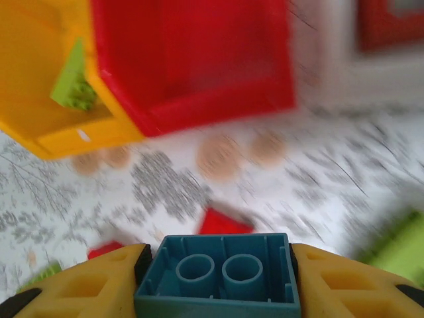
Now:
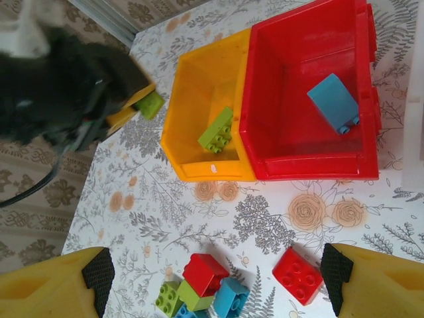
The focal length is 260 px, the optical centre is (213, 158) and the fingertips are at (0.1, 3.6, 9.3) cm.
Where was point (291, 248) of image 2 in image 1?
[209, 207]
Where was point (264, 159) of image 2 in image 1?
[147, 108]
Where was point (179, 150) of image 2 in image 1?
[26, 116]
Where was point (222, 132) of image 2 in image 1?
[84, 78]
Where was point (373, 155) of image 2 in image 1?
[287, 74]
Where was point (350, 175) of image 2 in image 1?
[262, 107]
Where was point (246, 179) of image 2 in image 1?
[132, 140]
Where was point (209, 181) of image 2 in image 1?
[84, 151]
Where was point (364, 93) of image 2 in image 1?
out of view
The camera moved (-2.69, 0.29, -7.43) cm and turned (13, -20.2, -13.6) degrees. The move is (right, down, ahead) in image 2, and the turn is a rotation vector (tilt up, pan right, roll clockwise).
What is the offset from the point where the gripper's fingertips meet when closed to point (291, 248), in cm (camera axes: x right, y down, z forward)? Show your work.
Same point in image 1: (209, 207)
Lens distortion: small
Without the rotation = (209, 207) rotated by (-13, 20.2, 13.6) degrees = (286, 286)
Disparity in y = 286 - 248 = 38 px
Pixels from centre = 286 - 158 = 128 px
Depth = (focal length × move down - pixels from centre × move ahead) / disparity = (260 × 0.29 - 128 × (-7.43)) / 38 = (75.4 - (-951.04)) / 38 = 1026.44 / 38 = 27.0 cm
Right of the camera = (x - centre x) × depth / focal length = (291 - 213) × 27.0 / 260 = 8.1 cm
Down from the camera = (y - centre y) × depth / focal length = (248 - 158) × 27.0 / 260 = 9.3 cm
From the fingertips = (right, down, depth) - fingertips = (8.1, 9.3, 27.0) - (0.1, 3.6, 9.3) = (8.0, 5.7, 17.7) cm
Between the fingers? no
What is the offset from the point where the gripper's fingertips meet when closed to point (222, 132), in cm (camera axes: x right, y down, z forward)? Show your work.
Same point in image 1: (84, 78)
Lens distortion: small
Without the rotation = (84, 78) rotated by (-13, 20.2, 13.6) degrees = (200, 130)
Disparity in x = 200 - 222 = -22 px
Pixels from centre = 200 - 213 = -13 px
Depth = (focal length × move right - pixels from centre × move ahead) / disparity = (260 × (-2.69) - (-13) × (-7.43)) / (-22) = (-699.4 - 96.59) / (-22) = -795.99 / (-22) = 36.2 cm
Right of the camera = (x - centre x) × depth / focal length = (222 - 213) × 36.2 / 260 = 1.3 cm
Down from the camera = (y - centre y) × depth / focal length = (132 - 158) × 36.2 / 260 = -3.6 cm
From the fingertips = (right, down, depth) - fingertips = (1.3, -3.6, 36.2) - (0.1, 3.6, 9.3) = (1.2, -7.2, 26.9) cm
Between the fingers? no
